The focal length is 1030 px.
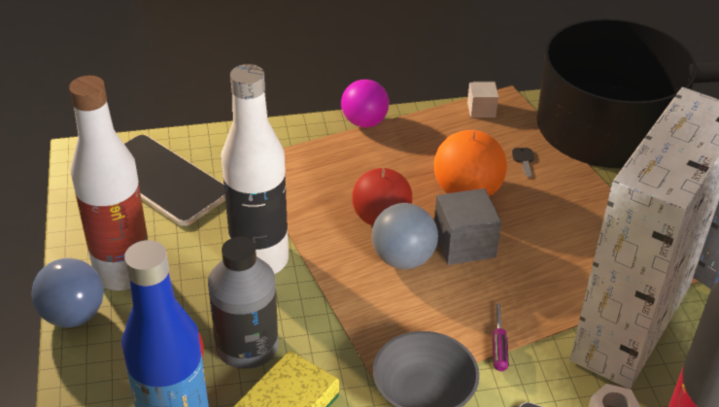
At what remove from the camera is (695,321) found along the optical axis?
39.87 inches

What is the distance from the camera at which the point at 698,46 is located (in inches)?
96.88

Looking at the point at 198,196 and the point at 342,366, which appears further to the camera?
the point at 198,196

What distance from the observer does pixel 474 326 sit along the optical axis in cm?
99.9

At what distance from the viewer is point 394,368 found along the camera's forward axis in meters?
0.947

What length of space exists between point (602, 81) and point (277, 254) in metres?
0.510

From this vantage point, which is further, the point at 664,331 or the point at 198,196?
the point at 198,196

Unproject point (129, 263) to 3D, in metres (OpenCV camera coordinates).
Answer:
(-0.165, 0.043, 0.737)

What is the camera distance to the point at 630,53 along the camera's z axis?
4.132 ft

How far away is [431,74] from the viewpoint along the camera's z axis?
235.8cm

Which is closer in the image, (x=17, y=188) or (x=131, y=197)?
(x=131, y=197)

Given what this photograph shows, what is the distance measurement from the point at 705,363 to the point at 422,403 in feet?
0.933

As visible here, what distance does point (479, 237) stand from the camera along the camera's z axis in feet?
3.417

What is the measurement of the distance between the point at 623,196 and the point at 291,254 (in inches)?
14.98

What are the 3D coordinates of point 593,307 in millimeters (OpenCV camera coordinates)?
(207, 92, 912)

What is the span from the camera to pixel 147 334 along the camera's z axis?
77.3cm

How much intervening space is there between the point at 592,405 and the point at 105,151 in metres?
0.493
